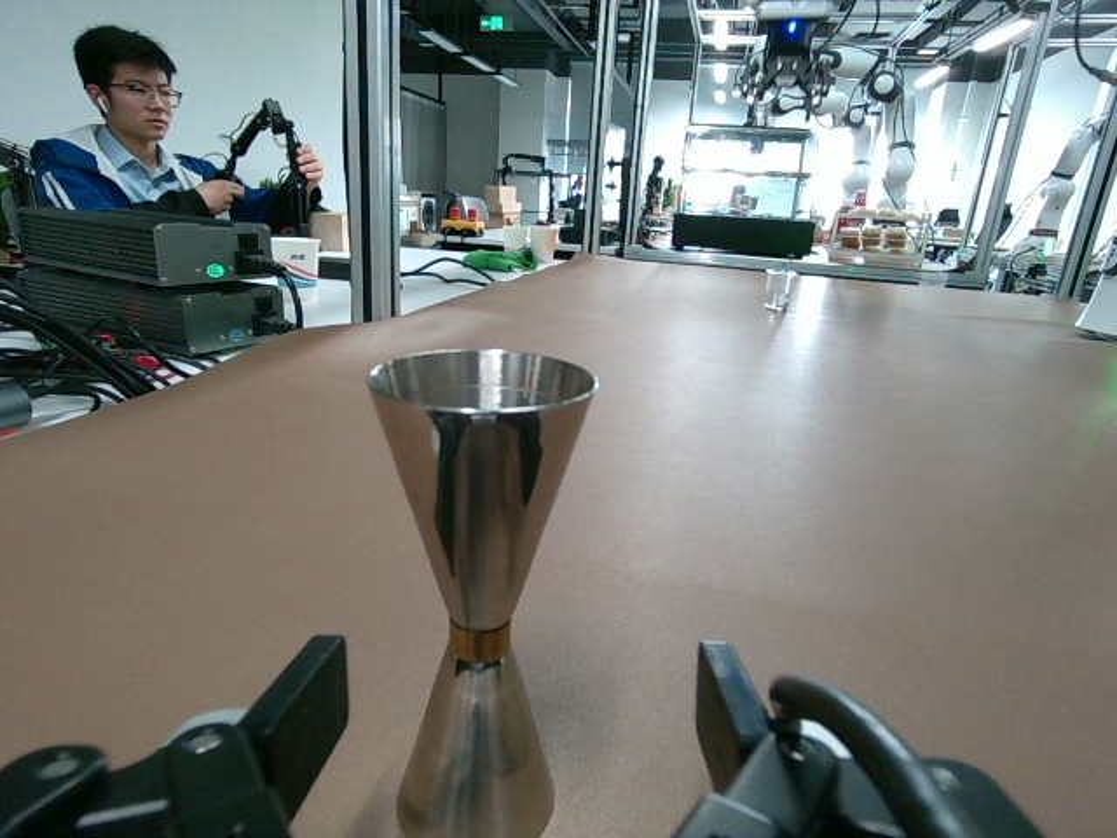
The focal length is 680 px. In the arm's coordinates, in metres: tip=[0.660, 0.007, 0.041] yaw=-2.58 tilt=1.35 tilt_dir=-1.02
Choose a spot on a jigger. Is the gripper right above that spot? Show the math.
Jigger: at (479, 576)
Going straight down, the gripper lands at: (521, 682)
Offset right in the picture ≈ -0.010 m
Offset up in the picture ≈ -0.008 m (measured in the arm's xy plane; from this camera angle, the point appears above the landing spot)
Picture right, in the arm's axes = (cos(yaw), sin(yaw)) = (cos(-2.58), sin(-2.58)) = (-0.846, -0.533)
Picture up, in the arm's axes = (-sin(yaw), cos(yaw)) = (0.533, -0.846)
Move = offset right × picture right + offset up × picture up = -0.010 × (-0.846, -0.533) + (-0.008) × (0.533, -0.846) = (0.004, 0.012) m
Goal = tip + move = (0.660, 0.007) + (0.004, 0.012) = (0.664, 0.019) m
Length of the move = √(0.004² + 0.012²) = 0.013 m
Lined up (within 0.02 m)? 0.013 < 0.02, so yes
